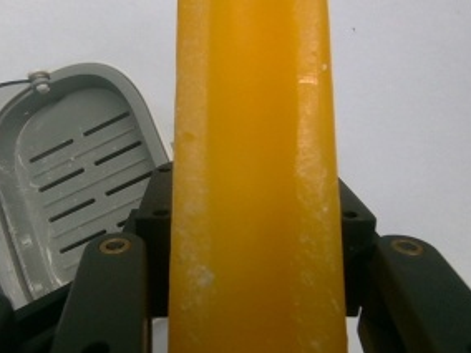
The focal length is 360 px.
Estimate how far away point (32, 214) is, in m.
0.17
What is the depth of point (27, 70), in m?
0.22
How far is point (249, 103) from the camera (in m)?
0.07
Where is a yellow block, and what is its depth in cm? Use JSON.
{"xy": [257, 337], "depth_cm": 7.0}
